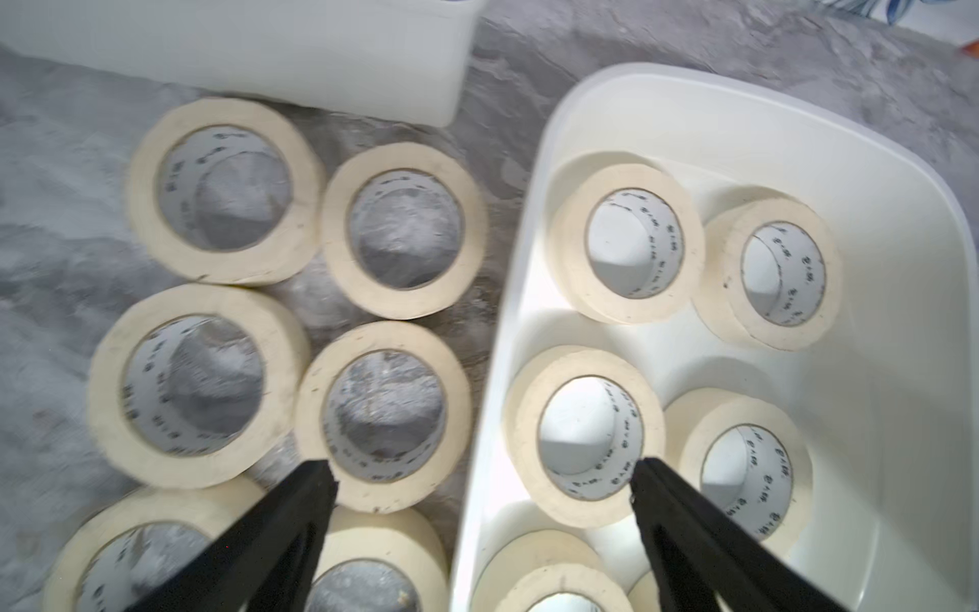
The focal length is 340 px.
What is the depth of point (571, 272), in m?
0.251
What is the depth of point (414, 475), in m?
0.226
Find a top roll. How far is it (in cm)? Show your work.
Pixel: (634, 189)
Opposite edges: (626, 163), (626, 323)
Size in pixels = 323 − 163 = 160 px
Actual size ≈ 11.4 cm
Depth = focal length × actual size / size in pixels = 340 × 11.4 / 160 = 24.2 cm
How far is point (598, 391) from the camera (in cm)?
28.4
